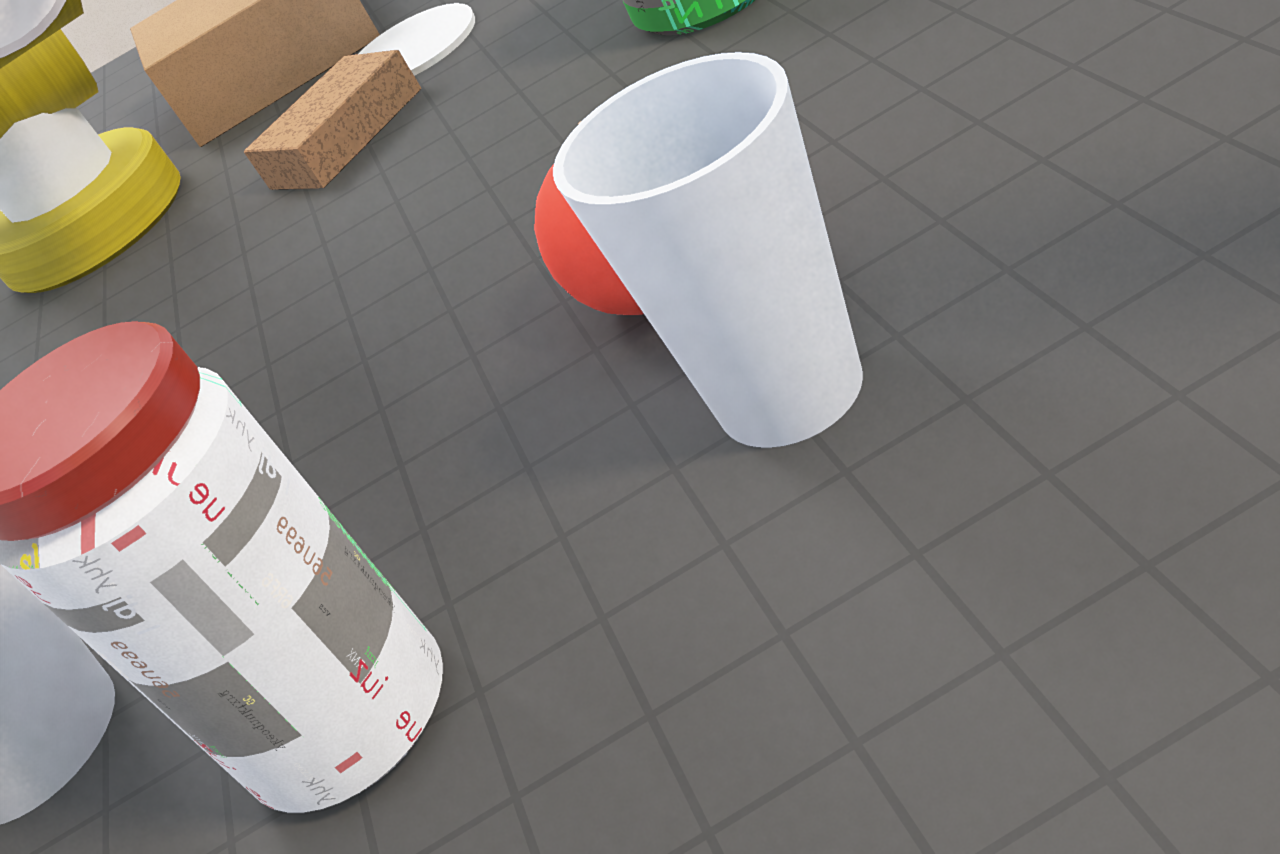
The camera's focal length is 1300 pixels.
[INFO] the box at 333,121 or the jar at 208,569 farther away: the box
[INFO] foreground pick, pixel 795,817 vs the coaster at 426,35: pixel 795,817
[INFO] pixel 7,34 distance from viewpoint: 40 centimetres
[INFO] viewer distance to the cup at 721,240: 34 centimetres
[INFO] pixel 832,283 distance to camera: 37 centimetres
[INFO] the coaster at 426,35 / pixel 795,817 distance: 60 centimetres
